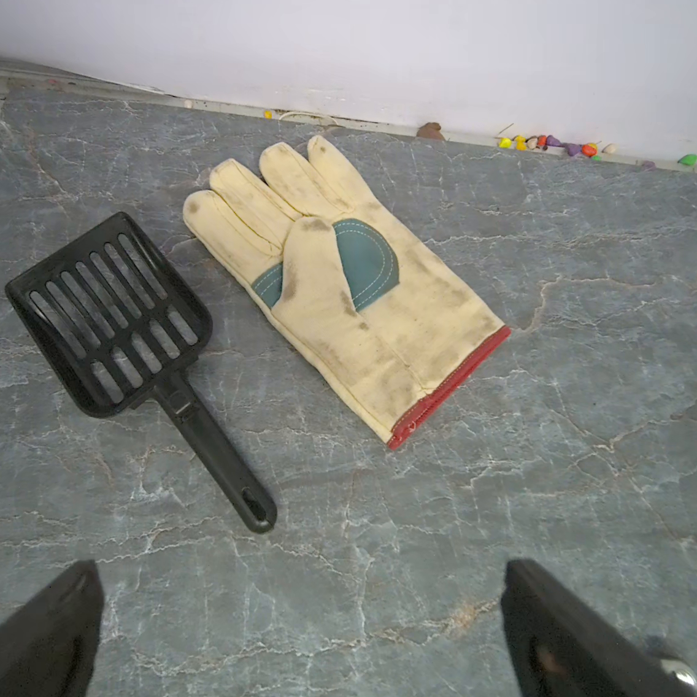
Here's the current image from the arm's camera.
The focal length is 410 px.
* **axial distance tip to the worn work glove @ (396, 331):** 21.6cm
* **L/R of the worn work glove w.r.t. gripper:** Right
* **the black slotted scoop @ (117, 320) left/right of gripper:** Left
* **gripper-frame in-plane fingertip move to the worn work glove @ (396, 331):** 7.4cm to the right; 4.0cm down
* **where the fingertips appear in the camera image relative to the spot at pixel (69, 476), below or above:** Below
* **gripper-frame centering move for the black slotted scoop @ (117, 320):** 13.3cm to the left; 3.4cm down
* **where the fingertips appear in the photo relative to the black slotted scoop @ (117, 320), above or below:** Below
